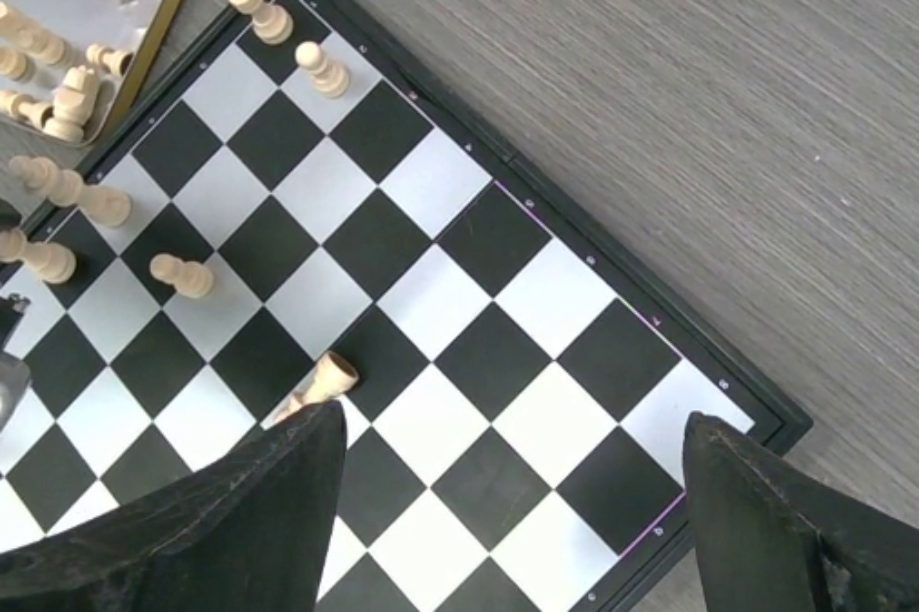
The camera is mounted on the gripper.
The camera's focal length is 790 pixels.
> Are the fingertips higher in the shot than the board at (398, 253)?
no
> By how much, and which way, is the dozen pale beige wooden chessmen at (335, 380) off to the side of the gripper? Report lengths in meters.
0.073 m left
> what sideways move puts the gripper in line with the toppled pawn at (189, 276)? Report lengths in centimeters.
14.0 cm left
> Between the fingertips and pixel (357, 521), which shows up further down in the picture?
pixel (357, 521)
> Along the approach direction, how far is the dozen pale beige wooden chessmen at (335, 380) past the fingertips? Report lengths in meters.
0.104 m
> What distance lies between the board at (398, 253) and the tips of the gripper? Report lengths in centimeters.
19.5 cm
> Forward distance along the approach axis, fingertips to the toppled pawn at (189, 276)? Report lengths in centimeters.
15.0 cm
